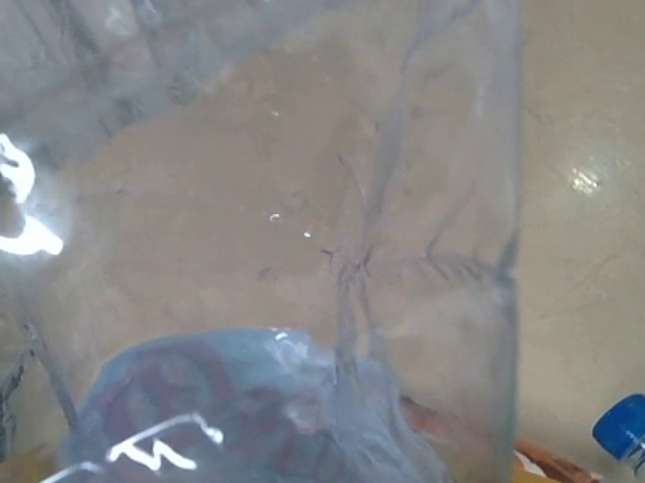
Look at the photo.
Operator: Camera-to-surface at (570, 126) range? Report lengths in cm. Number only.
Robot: 47.6
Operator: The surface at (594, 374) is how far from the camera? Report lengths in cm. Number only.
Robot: 37.2
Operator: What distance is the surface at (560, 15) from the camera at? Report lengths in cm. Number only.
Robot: 54.4
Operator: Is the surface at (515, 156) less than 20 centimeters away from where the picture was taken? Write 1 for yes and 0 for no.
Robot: 0
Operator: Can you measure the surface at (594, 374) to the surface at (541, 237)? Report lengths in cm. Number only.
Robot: 9.7
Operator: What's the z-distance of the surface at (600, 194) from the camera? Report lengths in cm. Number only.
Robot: 43.8
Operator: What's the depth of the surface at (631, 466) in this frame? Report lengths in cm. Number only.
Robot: 31.4
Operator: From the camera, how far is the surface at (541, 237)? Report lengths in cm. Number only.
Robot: 43.0
